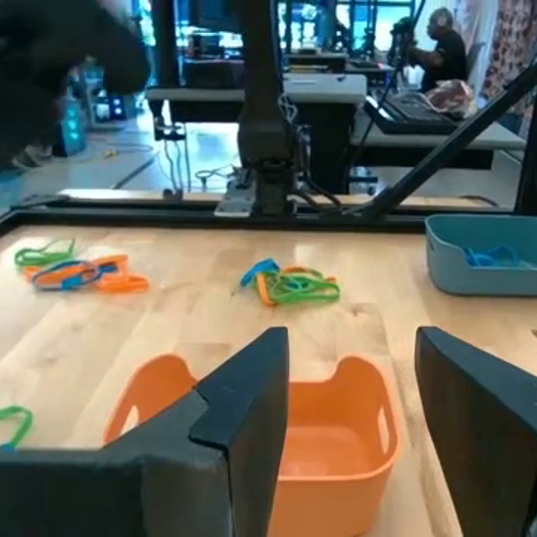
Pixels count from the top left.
the orange basket seen at column 321, row 434 fingertip range = 234 millimeters
